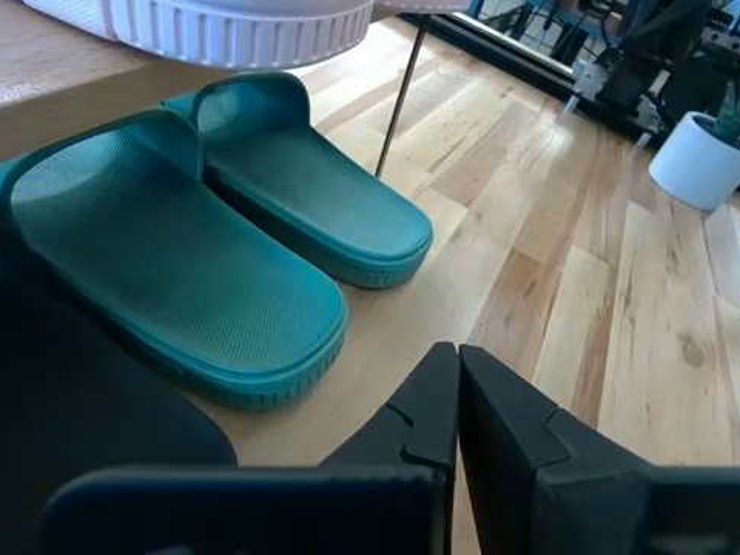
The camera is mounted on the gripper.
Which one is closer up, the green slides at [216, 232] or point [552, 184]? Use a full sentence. Comparing the green slides at [216, 232] with point [552, 184], the nearer to the camera is the green slides at [216, 232].
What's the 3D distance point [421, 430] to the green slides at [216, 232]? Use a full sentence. The distance separating point [421, 430] and the green slides at [216, 232] is roughly 24.5 centimetres.
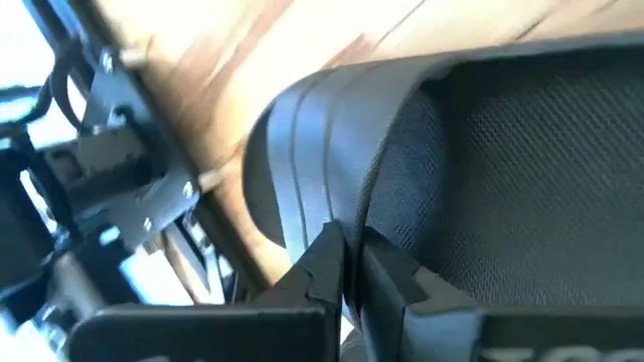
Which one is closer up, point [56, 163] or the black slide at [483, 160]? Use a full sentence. Comparing point [56, 163] with the black slide at [483, 160], the nearer to the camera is the black slide at [483, 160].
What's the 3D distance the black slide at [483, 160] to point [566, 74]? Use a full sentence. The distance separating the black slide at [483, 160] and point [566, 74] is roughly 3.7 centimetres.
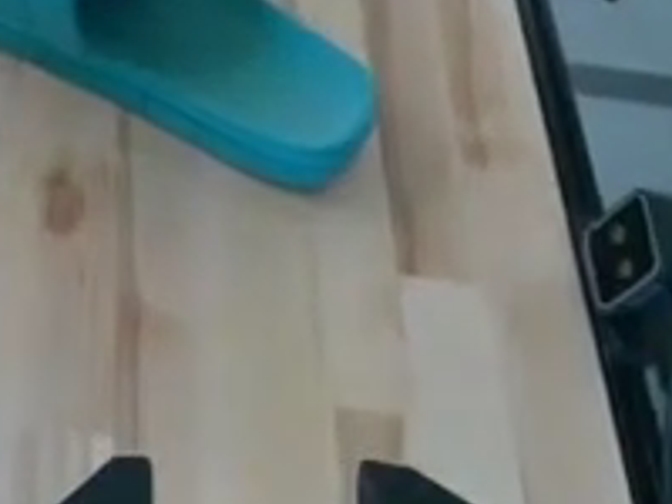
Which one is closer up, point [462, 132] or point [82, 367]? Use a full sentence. Comparing point [462, 132] with point [82, 367], the nearer to the camera is point [82, 367].
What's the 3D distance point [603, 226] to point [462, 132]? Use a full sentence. The distance separating point [603, 226] and point [462, 132] is roughly 8.9 centimetres.
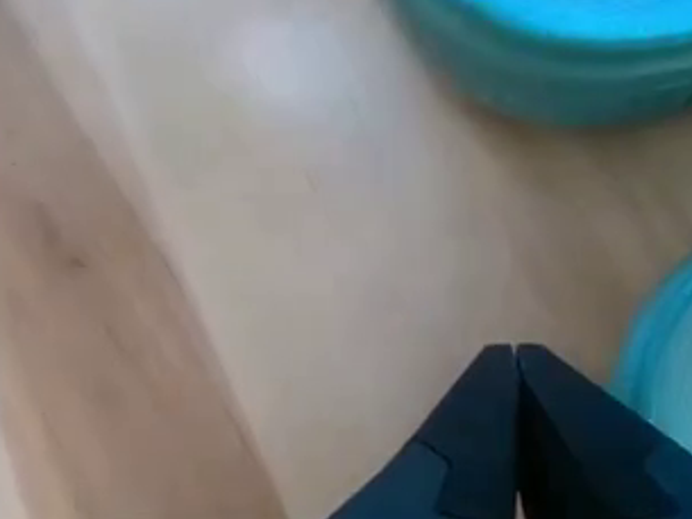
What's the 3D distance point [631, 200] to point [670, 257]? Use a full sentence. The distance separating point [631, 200] and point [670, 257] is roughly 1.2 centimetres.
